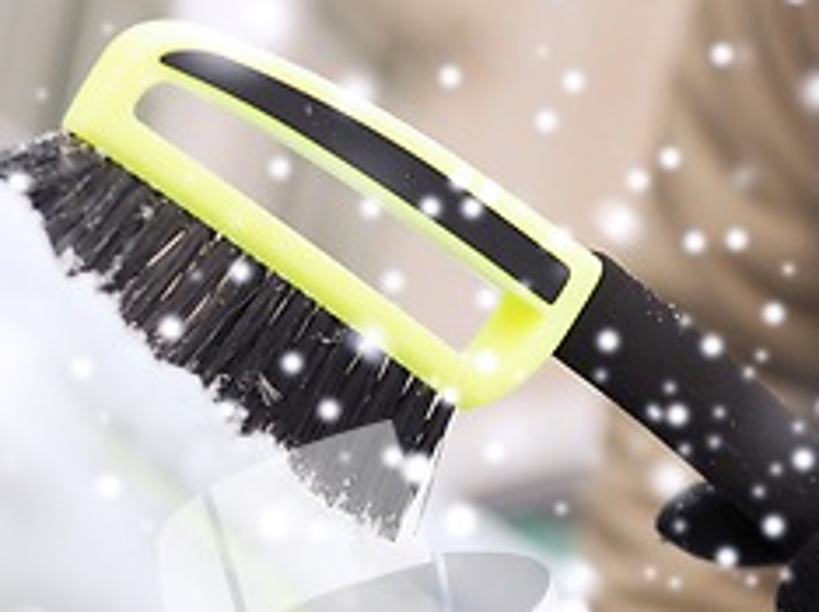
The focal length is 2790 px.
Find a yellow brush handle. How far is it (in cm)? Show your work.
Position in the image: (330, 148)
Edge pixels: (99, 57), (561, 337)
Span in the image = √((561 - 99)² + (337 - 57)²) = 540 px
Real span ≈ 14.5 cm
Depth = focal length · real span / span in the image = 2790 · 14.5 / 540 = 74.9 cm
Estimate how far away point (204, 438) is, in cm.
77.0
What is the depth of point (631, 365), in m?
0.75
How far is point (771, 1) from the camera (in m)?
1.07
